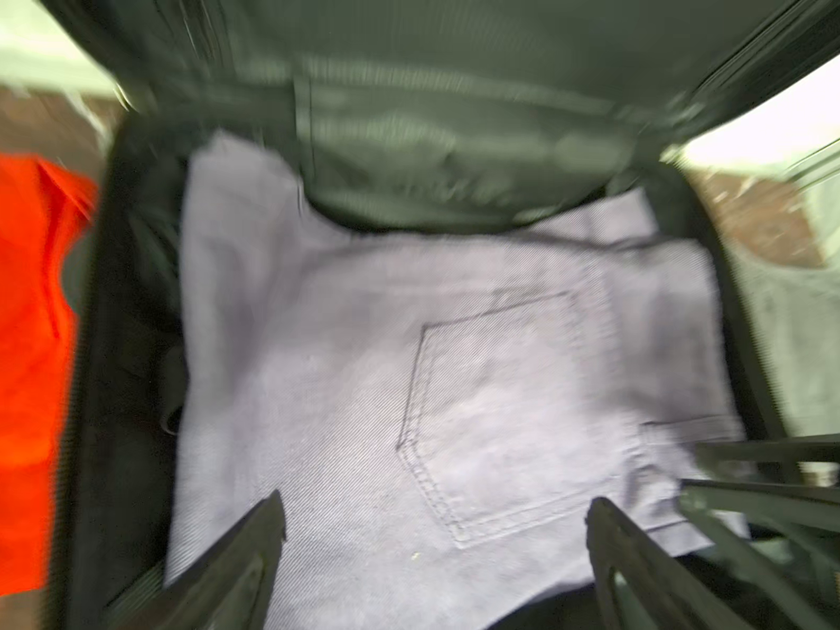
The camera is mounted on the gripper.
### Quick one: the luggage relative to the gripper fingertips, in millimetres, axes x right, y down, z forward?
(11, -163, 119)

